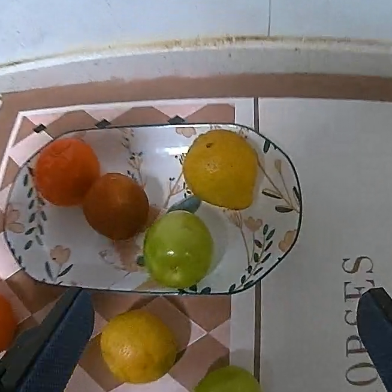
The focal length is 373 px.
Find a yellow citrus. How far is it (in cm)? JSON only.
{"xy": [220, 169], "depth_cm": 28.6}
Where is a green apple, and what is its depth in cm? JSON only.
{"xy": [177, 248], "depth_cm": 26.0}
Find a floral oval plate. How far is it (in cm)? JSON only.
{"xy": [280, 216], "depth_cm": 31.3}
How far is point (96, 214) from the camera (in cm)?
28.3
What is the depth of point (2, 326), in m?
0.27
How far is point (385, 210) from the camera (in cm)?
32.6
